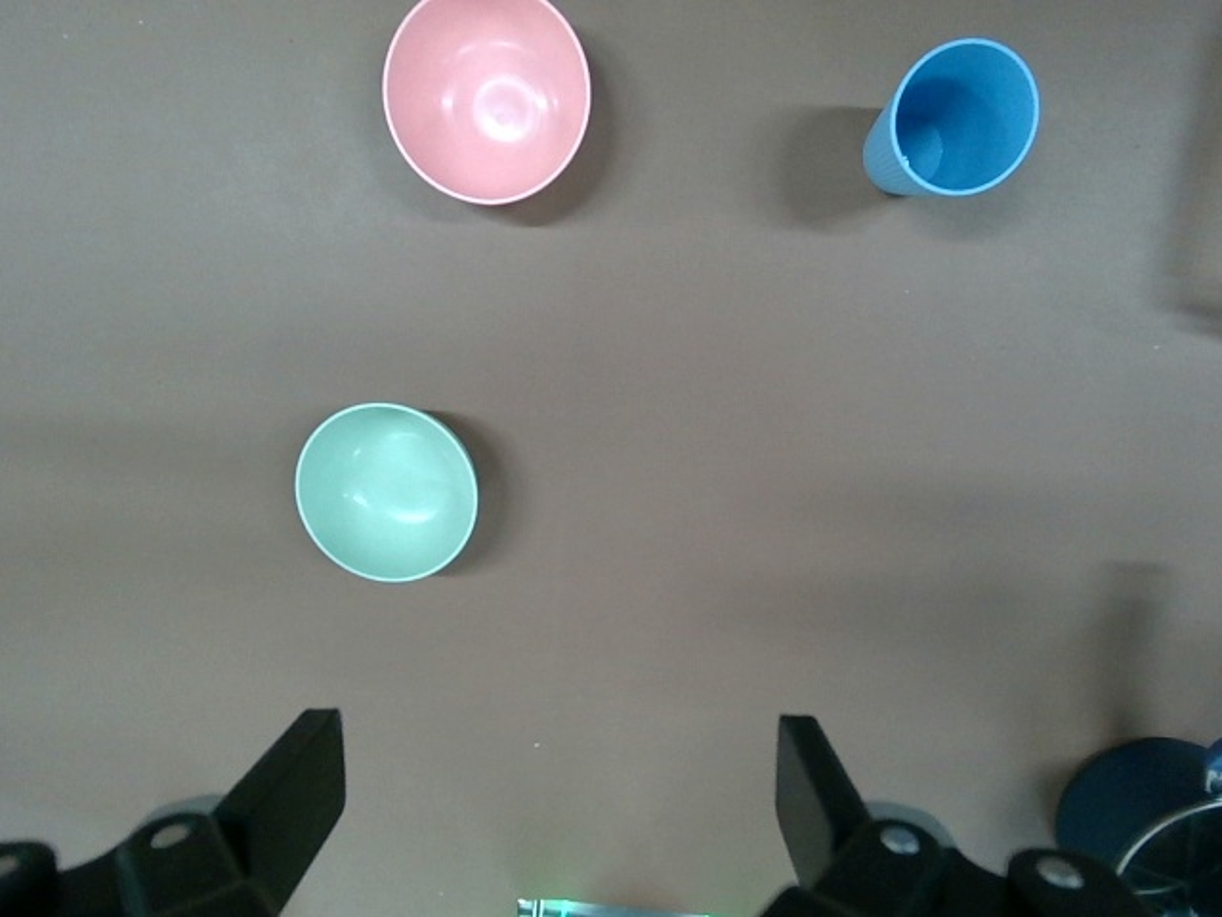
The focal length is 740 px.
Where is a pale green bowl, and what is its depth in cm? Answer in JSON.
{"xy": [386, 490], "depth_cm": 58.6}
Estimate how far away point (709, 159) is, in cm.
52.5
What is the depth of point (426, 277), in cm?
55.3
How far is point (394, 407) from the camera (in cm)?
53.7
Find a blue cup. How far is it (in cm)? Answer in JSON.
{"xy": [949, 119], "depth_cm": 49.5}
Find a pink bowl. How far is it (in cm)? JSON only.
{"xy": [487, 100], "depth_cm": 51.4}
